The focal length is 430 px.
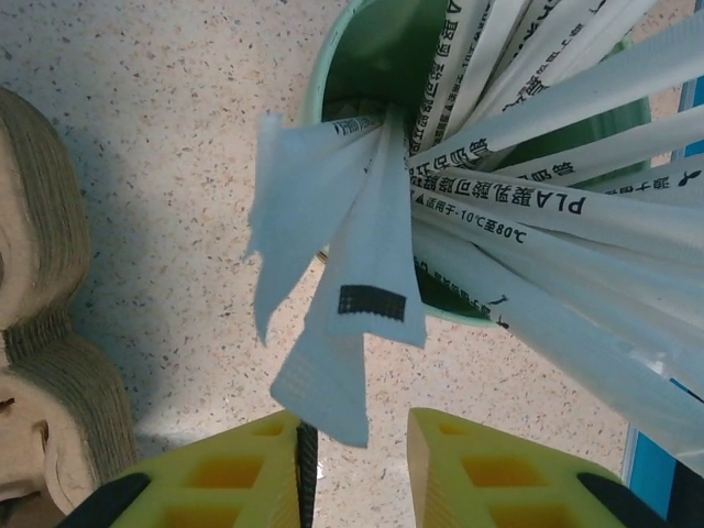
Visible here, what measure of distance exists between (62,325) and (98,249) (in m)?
0.06

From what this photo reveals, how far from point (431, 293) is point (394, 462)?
196 millimetres

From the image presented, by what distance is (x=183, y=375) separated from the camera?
0.834ft

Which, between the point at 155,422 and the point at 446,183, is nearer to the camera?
the point at 446,183

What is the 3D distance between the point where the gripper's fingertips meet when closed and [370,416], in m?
0.20

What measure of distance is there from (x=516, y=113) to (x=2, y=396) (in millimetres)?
229

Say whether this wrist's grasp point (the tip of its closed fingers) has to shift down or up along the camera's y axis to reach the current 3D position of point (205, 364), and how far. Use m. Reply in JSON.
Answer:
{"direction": "down", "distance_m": 0.023}

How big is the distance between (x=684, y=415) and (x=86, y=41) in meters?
0.29

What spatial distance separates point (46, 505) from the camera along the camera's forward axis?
19.2 cm

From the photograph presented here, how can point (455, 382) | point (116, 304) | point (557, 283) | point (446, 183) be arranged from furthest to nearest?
point (455, 382)
point (116, 304)
point (446, 183)
point (557, 283)

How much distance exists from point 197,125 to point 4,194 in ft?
0.38

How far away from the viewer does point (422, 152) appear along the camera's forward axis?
0.533ft

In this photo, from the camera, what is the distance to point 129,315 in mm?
244

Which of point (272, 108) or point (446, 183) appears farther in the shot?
point (272, 108)

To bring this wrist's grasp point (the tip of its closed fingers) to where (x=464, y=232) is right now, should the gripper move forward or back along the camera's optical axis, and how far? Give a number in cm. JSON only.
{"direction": "forward", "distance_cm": 4.7}

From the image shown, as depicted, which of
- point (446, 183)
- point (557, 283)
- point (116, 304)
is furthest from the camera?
point (116, 304)

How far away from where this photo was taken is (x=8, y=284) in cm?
14.7

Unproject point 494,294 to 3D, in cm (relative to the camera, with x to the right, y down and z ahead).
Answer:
(3.9, 0.7, 12.1)

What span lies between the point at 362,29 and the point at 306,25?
0.14 meters

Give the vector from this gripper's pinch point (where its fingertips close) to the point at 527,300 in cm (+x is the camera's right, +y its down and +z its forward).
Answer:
(4.5, -2.6, 2.3)

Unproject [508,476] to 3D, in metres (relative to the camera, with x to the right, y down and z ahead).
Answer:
(0.025, 0.034, 0.070)

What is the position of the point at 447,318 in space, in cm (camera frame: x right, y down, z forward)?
(2.7, 1.4, 12.2)

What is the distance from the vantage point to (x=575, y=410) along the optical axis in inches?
12.81

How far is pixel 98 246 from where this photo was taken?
23.6 centimetres

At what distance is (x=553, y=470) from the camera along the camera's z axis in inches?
2.48

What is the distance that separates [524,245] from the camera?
124 millimetres

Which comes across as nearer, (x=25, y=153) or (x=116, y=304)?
(x=25, y=153)
